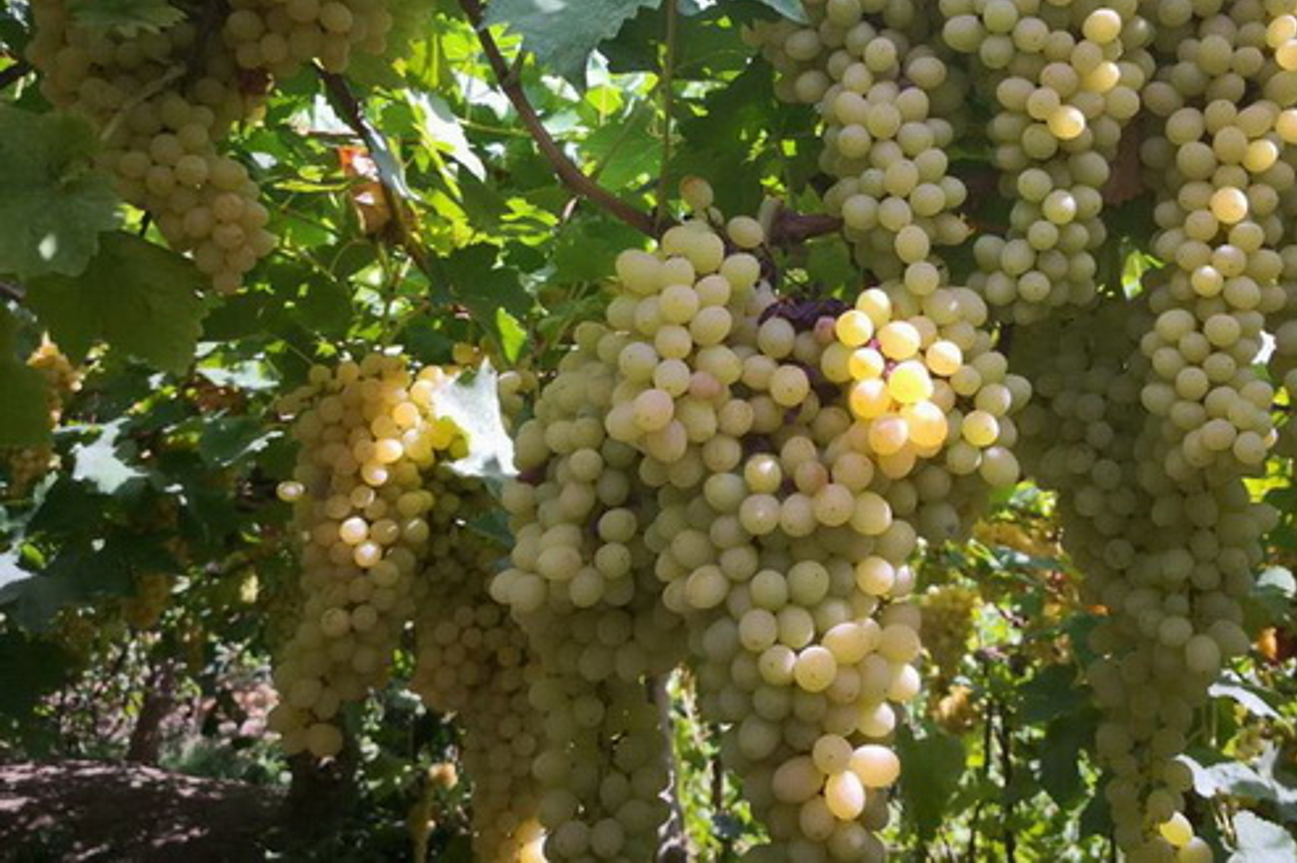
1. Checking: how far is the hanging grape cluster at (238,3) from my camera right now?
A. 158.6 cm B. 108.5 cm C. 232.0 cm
B
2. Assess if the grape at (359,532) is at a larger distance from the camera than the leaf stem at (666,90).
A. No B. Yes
B
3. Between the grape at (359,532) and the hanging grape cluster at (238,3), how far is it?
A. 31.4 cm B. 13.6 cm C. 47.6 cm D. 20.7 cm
A
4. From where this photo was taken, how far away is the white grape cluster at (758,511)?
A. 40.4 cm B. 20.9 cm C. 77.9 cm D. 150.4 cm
C
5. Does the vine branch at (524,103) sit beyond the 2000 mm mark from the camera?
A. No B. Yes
A
